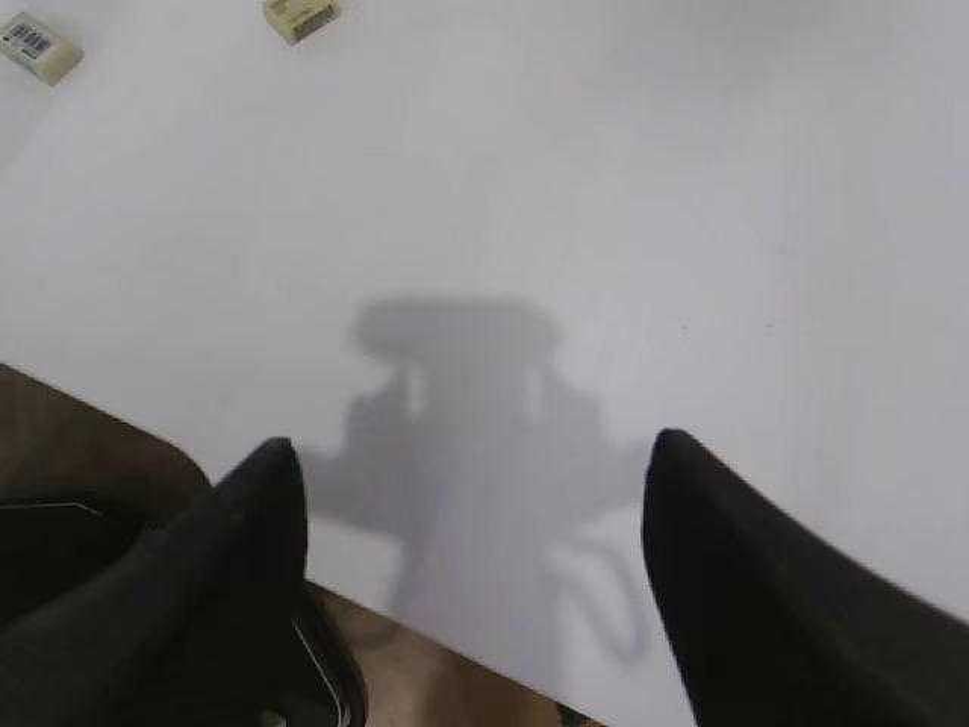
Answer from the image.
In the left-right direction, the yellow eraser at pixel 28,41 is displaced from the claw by 205 millimetres to the left.
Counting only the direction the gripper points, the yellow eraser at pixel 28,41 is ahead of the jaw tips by 279 millimetres.
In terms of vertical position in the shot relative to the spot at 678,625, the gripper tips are further up.
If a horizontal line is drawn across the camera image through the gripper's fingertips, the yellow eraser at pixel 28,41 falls above it.
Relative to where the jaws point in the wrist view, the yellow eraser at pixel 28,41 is 54 millimetres up.
